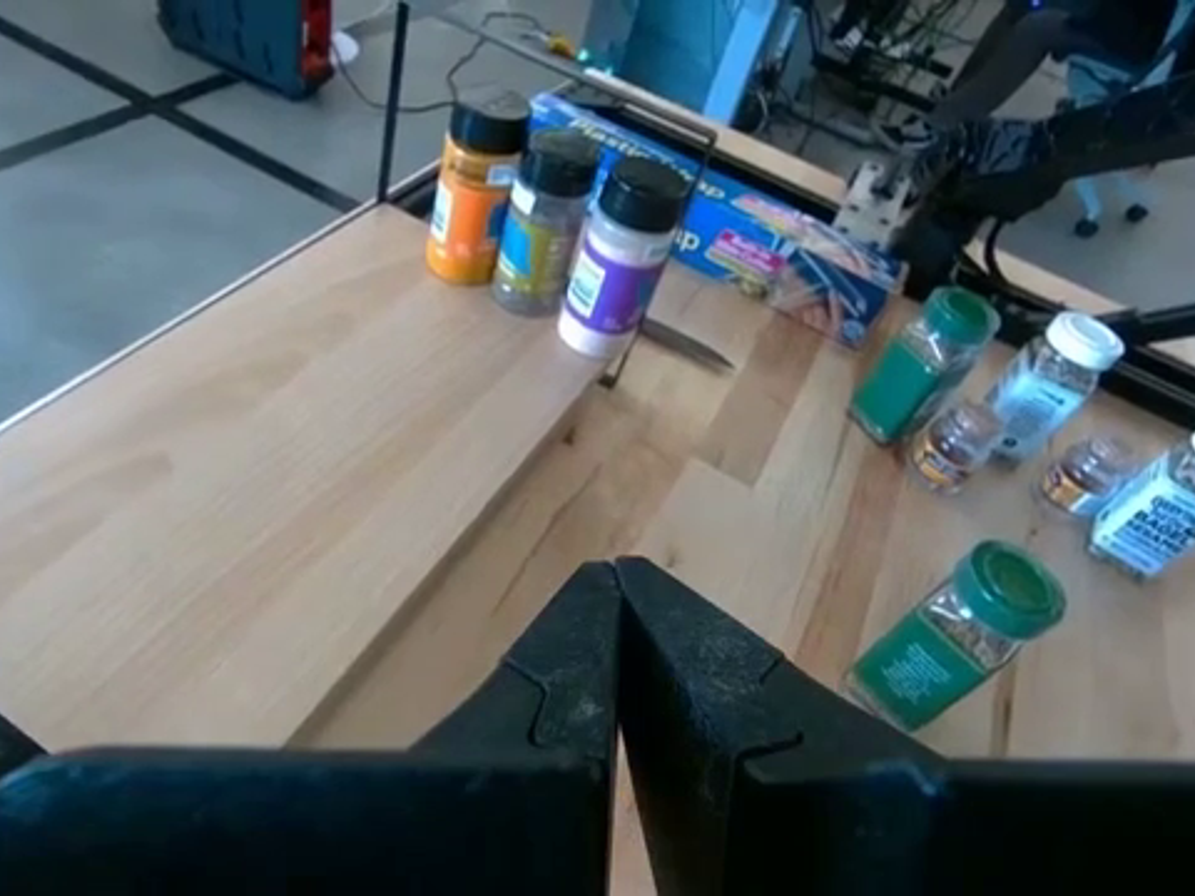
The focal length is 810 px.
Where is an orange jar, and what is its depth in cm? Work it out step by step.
Location: (489, 125)
Opposite edges: (450, 279), (498, 91)
Apparent size = sqrt((498 - 450)^2 + (279 - 91)^2) = 194 px
Physical size ≈ 11.1 cm
Distance from the camera = focal length * physical size / apparent size = 810 * 11.1 / 194 = 46.3 cm
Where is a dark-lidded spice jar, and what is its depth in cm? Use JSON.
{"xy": [999, 601], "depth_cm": 34.0}
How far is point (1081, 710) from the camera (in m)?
0.443
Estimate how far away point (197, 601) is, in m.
0.327
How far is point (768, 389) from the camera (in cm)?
57.6
